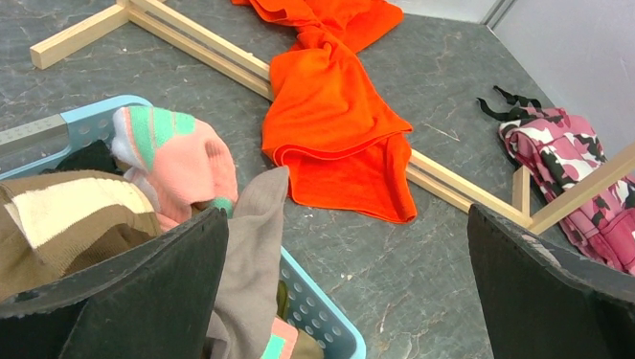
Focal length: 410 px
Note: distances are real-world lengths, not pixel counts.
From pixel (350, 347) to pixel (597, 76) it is 80 centimetres.
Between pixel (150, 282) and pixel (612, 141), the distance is 93 centimetres.
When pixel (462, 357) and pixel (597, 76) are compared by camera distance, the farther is pixel (597, 76).
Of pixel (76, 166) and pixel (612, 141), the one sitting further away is pixel (612, 141).
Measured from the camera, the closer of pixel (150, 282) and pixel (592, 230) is pixel (150, 282).
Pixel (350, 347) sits 31 centimetres from the camera.
